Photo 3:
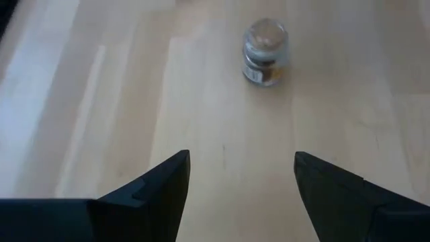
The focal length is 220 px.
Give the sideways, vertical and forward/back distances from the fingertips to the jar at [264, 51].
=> It needs 3.0 centimeters right, 4.9 centimeters up and 9.7 centimeters forward.
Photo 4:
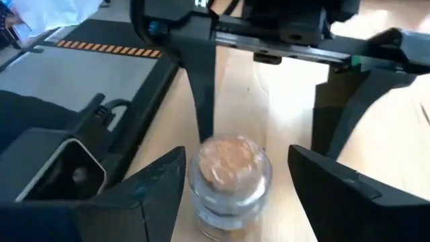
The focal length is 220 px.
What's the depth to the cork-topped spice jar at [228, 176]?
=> The cork-topped spice jar at [228, 176] sits about 8.9 centimeters away.
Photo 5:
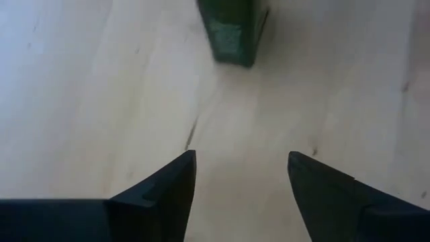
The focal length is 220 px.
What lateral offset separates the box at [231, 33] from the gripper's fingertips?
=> 0.2 centimeters left, roughly.
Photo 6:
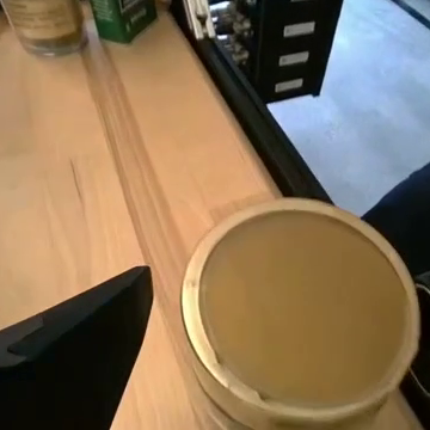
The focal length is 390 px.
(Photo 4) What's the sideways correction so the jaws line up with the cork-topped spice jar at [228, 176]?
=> Close to 0.5 centimeters left.
